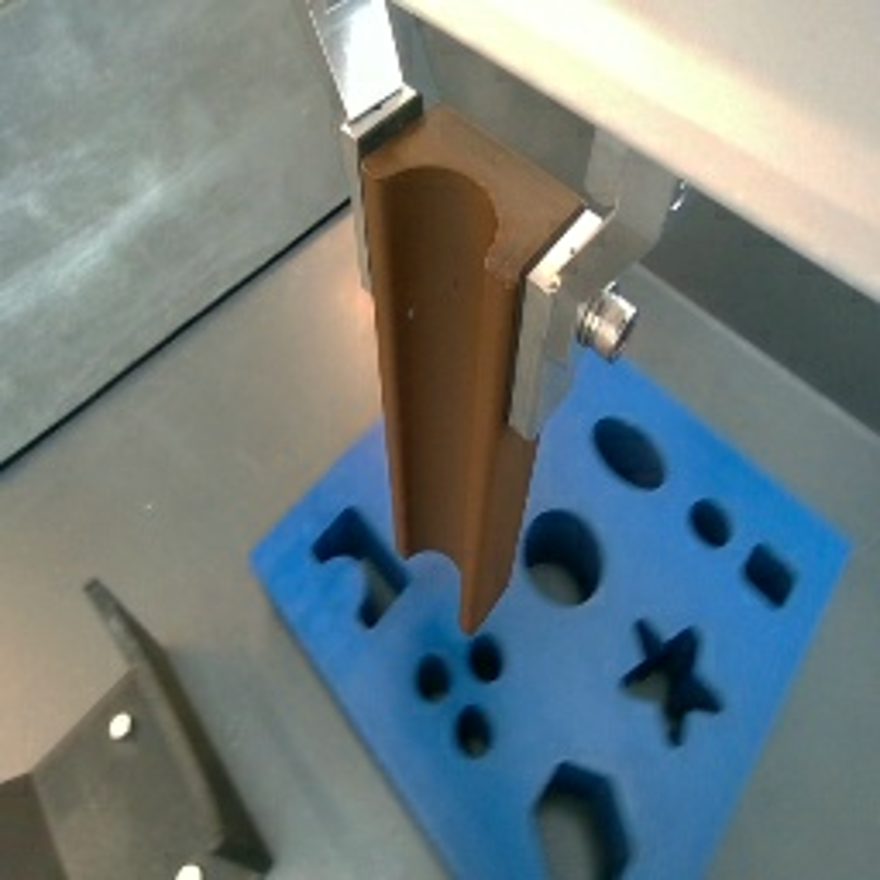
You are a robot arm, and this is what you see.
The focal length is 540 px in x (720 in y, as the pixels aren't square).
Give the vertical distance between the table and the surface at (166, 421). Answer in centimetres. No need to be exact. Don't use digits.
zero centimetres
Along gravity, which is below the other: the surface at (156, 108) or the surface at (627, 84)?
the surface at (156, 108)
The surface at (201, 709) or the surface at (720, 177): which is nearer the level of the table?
the surface at (201, 709)
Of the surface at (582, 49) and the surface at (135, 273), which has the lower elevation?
the surface at (135, 273)
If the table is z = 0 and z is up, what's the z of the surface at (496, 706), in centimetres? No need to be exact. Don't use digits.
five centimetres
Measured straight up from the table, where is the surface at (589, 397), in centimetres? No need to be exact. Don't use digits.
five centimetres
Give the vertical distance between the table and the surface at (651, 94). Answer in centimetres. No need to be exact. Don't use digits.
twenty-six centimetres
